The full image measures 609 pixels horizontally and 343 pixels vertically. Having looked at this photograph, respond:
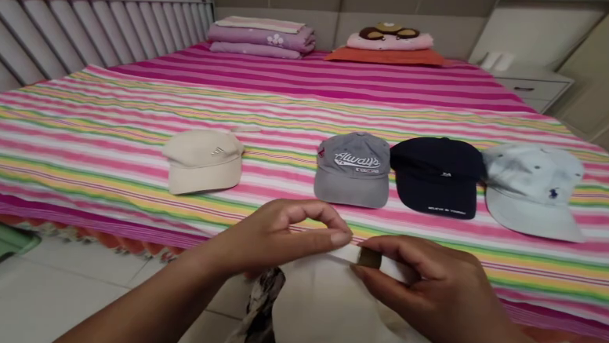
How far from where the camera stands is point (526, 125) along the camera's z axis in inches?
33.16

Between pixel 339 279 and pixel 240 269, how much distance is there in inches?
3.41

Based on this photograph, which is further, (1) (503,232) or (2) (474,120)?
(2) (474,120)

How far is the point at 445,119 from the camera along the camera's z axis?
862 millimetres

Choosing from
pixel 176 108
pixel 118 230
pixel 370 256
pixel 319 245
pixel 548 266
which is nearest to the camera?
pixel 319 245

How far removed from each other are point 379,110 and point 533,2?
5.510 feet

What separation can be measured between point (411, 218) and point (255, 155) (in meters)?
0.400

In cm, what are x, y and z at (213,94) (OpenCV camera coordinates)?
(-36.8, -41.6, 95.1)

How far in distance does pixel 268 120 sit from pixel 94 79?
906 mm

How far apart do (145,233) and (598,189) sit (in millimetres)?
1088

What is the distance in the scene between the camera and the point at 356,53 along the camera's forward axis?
59.07 inches

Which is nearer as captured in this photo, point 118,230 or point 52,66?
point 118,230

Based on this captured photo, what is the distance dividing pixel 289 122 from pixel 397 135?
0.332 meters

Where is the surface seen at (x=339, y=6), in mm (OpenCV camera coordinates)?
(250, -1568, 1654)

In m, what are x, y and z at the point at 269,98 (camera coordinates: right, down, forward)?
(-0.139, -0.387, 0.944)

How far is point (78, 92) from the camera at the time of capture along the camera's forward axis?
891mm

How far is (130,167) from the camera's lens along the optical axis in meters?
0.547

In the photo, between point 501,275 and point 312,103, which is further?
point 312,103

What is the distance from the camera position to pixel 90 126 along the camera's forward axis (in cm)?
69.9

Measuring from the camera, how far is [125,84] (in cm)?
99.9

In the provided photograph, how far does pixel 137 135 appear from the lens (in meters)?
0.670

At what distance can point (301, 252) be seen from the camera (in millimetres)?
180

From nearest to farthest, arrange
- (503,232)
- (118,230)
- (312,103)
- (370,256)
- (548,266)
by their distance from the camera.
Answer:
(370,256)
(548,266)
(503,232)
(118,230)
(312,103)
